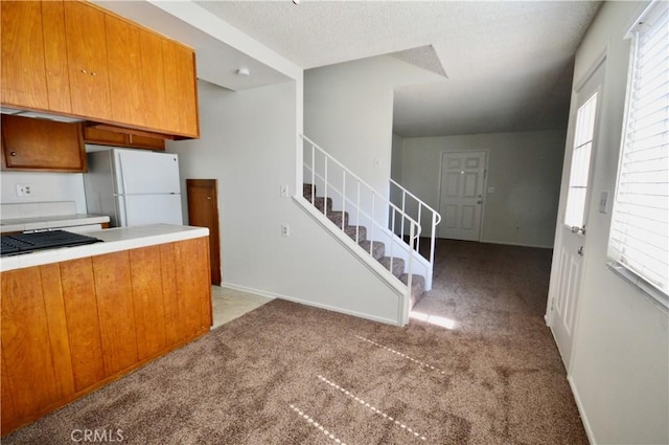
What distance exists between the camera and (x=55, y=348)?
1.54 m

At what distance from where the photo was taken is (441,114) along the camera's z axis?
14.9ft

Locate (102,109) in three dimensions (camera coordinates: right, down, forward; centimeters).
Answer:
(-141, -69, 174)

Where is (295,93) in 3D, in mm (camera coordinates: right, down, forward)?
(-393, -1288, 2854)

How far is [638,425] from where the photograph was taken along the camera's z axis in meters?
1.04

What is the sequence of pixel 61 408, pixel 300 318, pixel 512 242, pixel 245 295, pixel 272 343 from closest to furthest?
pixel 61 408
pixel 272 343
pixel 300 318
pixel 245 295
pixel 512 242

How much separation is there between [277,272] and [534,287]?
3.19 meters

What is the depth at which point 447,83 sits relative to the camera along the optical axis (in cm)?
323

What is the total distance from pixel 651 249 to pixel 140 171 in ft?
13.0

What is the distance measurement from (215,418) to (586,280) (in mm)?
2253

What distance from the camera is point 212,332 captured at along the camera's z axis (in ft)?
8.02

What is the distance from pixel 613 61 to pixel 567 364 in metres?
1.88

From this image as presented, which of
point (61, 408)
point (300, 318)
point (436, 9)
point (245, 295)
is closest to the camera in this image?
point (61, 408)

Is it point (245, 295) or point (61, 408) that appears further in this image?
point (245, 295)

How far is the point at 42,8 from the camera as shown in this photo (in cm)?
145

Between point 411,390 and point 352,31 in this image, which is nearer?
point 411,390

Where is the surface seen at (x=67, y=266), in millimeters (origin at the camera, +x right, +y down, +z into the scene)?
(-1464, 241, 1562)

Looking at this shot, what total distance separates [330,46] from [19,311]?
8.68 feet

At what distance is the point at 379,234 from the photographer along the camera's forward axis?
363 cm

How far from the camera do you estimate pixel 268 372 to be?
1920mm

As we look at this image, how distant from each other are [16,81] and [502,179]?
22.8ft

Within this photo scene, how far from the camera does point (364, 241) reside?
3.40 m
